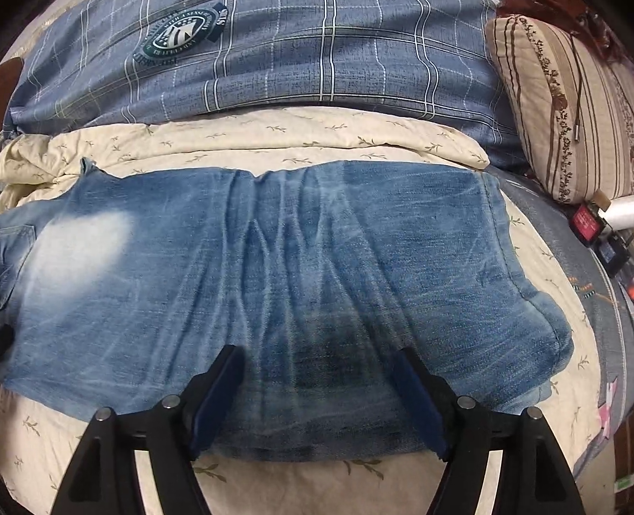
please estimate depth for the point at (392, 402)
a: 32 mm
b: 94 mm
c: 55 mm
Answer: b
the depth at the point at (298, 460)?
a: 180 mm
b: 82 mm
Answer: b
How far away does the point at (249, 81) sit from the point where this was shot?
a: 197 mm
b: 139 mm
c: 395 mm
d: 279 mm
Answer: d
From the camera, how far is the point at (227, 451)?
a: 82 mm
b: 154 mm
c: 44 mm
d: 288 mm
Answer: a
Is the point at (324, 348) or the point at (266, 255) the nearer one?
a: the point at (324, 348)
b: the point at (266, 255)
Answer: a
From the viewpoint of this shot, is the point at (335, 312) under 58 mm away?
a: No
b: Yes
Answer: a
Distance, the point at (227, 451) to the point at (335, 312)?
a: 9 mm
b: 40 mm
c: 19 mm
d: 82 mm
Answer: d
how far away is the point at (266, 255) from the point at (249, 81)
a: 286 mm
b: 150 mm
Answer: a
